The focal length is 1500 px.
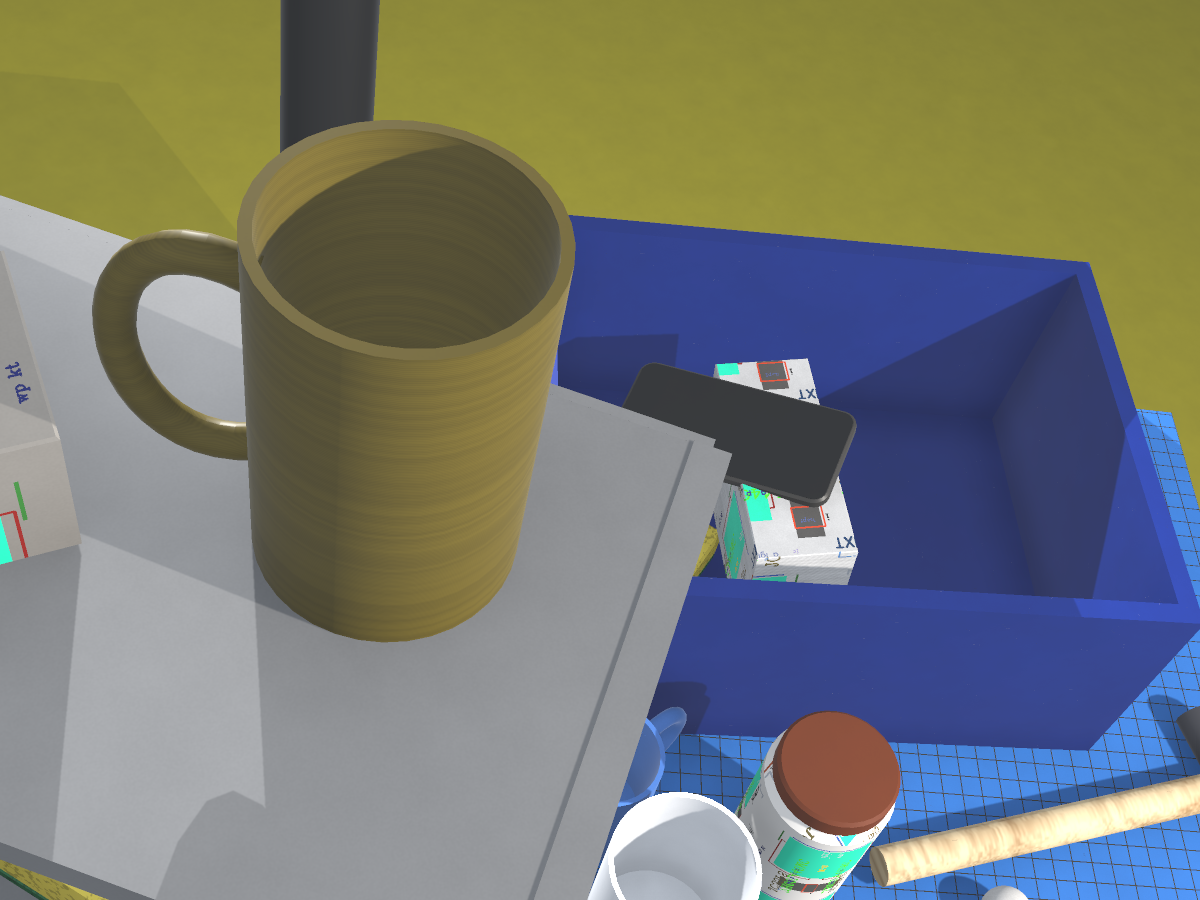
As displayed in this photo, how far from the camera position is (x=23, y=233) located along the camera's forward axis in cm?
44.7

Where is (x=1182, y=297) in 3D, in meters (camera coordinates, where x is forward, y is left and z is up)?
(2.740, -1.062, 0.278)

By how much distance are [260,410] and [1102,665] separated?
2.394 ft

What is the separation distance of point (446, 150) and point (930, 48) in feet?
9.627

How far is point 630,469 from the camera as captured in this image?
429 millimetres

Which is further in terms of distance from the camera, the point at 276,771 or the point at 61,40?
the point at 61,40

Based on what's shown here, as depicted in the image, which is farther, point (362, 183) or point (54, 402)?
point (54, 402)

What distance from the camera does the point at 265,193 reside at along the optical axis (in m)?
0.321

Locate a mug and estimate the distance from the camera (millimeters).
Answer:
[358, 424], 313 millimeters

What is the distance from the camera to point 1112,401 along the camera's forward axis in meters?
1.003

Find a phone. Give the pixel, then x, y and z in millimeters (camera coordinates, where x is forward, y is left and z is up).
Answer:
(752, 429), at (976, -99, 13)

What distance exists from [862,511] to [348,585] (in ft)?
2.631

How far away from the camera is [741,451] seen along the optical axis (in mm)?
968

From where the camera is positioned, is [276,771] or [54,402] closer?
[276,771]

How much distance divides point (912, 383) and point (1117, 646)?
308 mm

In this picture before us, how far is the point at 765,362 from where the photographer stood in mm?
1017

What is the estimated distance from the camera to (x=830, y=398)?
1172 millimetres

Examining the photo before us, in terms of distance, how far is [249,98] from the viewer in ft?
8.777

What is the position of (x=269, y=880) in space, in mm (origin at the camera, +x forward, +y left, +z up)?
(341, 75, -98)
